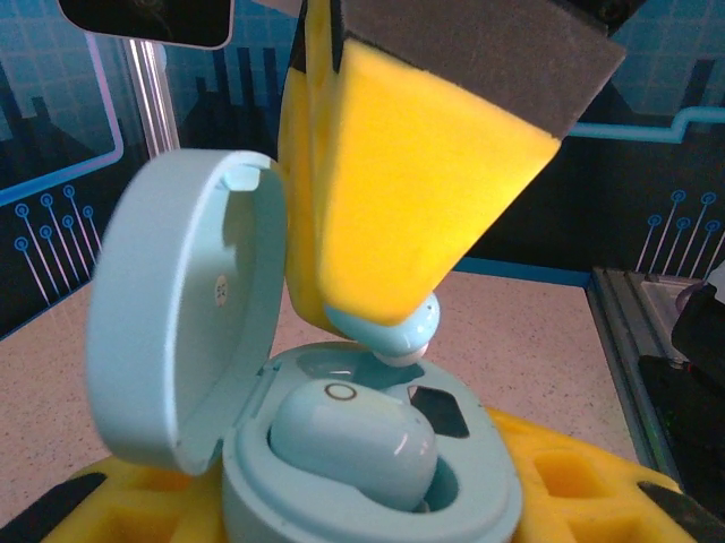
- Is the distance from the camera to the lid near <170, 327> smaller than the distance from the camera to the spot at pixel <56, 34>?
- yes
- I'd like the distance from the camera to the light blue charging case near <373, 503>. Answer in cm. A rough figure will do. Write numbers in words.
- five centimetres
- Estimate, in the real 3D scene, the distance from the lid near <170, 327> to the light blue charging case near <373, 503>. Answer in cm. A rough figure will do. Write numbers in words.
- three centimetres
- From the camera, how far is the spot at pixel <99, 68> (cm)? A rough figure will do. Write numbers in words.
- sixty-three centimetres
